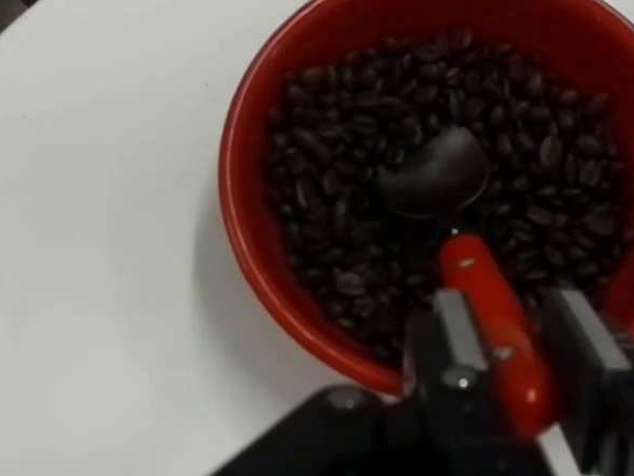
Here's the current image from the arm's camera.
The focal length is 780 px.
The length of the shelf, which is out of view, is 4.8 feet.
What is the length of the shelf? 4.8 feet
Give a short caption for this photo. Gripper scooping coffee beans
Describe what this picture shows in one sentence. A gripper holds a red-handled spoon over a red bowl of dark coffee beans on a white surface.
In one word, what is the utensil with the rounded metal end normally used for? Scooping
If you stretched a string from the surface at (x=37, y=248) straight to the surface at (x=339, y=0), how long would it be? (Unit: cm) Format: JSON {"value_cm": 15.3}
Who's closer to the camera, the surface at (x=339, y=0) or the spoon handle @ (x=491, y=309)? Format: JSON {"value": "spoon handle @ (x=491, y=309)"}
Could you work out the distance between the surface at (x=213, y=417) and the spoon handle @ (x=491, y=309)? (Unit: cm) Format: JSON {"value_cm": 15.8}
